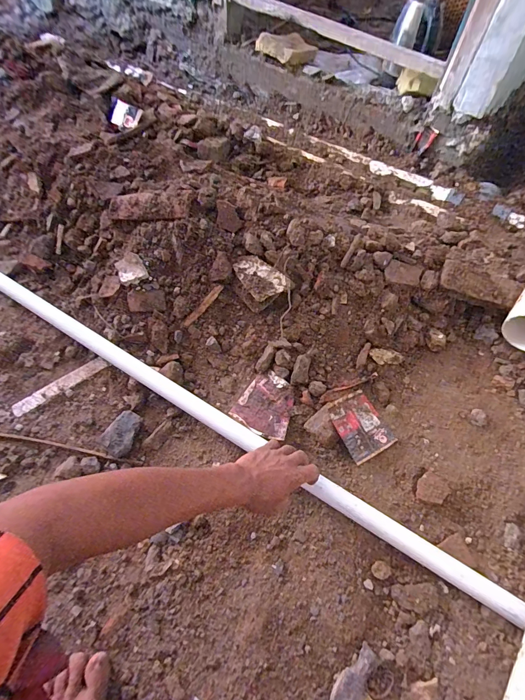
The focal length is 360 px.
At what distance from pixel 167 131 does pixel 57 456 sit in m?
0.938

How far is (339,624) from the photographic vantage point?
1.650 feet

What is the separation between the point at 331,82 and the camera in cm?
115.1

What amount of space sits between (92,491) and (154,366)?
0.410m

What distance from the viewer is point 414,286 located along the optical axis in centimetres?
70.2

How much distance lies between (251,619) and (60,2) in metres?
2.308

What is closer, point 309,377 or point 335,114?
point 309,377

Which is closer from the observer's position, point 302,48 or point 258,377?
point 258,377

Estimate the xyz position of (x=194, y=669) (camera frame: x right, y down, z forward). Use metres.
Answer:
(-0.091, 0.424, 0.482)

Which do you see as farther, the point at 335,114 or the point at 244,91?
the point at 244,91

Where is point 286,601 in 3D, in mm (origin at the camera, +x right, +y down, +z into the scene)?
(34, 356, 515)

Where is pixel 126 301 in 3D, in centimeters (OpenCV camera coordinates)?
(-26.5, -9.5, 70.6)

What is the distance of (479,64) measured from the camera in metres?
0.888

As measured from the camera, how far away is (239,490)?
42.7cm

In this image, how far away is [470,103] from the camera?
3.122ft

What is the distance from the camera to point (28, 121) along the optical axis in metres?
1.042

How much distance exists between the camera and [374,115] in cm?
111.3

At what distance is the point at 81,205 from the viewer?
791mm

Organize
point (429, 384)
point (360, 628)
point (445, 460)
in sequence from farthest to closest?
point (429, 384)
point (445, 460)
point (360, 628)

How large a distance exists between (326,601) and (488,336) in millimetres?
571

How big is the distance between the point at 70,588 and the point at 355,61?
66.13 inches

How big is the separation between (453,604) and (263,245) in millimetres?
644

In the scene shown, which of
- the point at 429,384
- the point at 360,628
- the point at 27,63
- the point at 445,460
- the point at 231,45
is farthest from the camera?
the point at 231,45
